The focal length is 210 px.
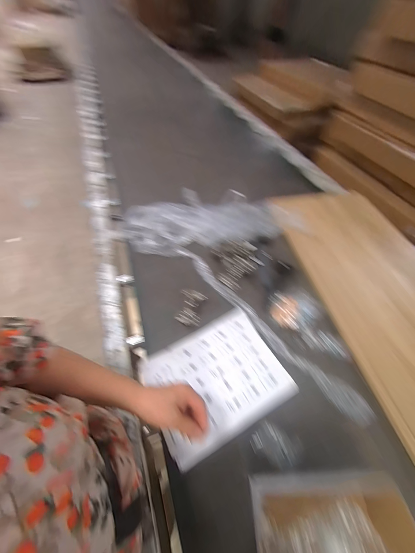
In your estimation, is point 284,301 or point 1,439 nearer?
point 1,439

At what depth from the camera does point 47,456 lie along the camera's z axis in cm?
17.9

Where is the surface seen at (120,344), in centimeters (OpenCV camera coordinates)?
(-21.9, 17.1, 54.1)

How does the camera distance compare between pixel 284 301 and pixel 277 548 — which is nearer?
pixel 277 548

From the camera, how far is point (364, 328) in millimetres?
729

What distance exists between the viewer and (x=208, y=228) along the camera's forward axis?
72.3 cm

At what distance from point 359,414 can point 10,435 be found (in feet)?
1.87

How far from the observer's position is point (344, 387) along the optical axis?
481mm

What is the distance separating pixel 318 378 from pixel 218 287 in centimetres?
32.8

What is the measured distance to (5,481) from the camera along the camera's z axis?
152 mm

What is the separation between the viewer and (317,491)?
14.45 inches

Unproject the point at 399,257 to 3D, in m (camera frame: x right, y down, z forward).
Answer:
(0.663, -0.065, 0.743)

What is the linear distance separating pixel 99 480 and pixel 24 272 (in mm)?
2201

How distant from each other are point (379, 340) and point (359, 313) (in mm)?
99

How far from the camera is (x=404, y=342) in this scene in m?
0.66

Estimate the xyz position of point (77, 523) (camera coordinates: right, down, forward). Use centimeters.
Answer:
(-10.9, 20.7, 18.0)

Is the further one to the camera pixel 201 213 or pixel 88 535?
pixel 201 213

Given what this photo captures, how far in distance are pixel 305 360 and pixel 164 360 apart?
33.4 cm

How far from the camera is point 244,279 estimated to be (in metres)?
0.64

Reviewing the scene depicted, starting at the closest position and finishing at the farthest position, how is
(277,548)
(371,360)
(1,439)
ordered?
(1,439), (277,548), (371,360)

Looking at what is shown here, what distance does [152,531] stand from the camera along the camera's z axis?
363mm

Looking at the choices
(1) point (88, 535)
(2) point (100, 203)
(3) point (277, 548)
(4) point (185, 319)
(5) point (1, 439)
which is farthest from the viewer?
(2) point (100, 203)

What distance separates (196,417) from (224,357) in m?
0.20
